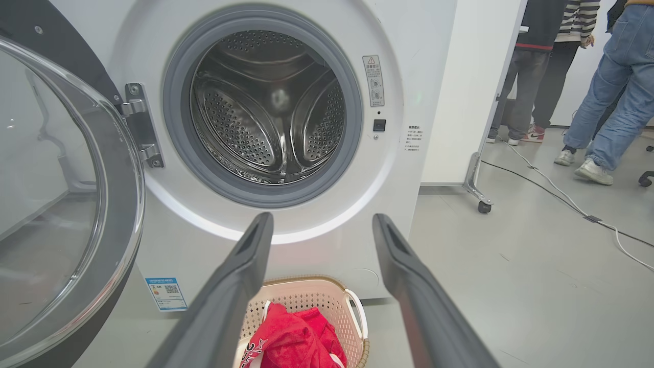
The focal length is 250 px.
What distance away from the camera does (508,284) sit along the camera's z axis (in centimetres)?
73.5

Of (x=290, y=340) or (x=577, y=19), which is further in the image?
(x=577, y=19)

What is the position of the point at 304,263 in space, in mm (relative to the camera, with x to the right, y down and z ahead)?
(-48, 137, 544)

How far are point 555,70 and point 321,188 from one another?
8.352 ft

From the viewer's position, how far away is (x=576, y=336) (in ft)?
1.905

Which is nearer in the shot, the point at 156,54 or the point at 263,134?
the point at 156,54

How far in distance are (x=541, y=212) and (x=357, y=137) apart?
3.868ft

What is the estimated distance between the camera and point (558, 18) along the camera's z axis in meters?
1.680

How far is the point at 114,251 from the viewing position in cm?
28.4

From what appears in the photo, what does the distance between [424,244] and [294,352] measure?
623mm

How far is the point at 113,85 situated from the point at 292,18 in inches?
10.27

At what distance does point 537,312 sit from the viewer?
646 mm

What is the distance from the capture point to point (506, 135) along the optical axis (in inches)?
86.85

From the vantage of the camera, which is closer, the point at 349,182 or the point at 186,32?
the point at 186,32

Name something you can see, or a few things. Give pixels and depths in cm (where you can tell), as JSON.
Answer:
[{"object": "floor cable", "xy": [564, 199]}, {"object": "basket", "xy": [306, 296], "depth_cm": 55.0}]

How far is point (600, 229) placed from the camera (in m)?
1.005

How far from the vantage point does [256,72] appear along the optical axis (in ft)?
2.178

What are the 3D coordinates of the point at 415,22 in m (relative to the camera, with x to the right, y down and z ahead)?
(0.128, -0.260, 0.349)
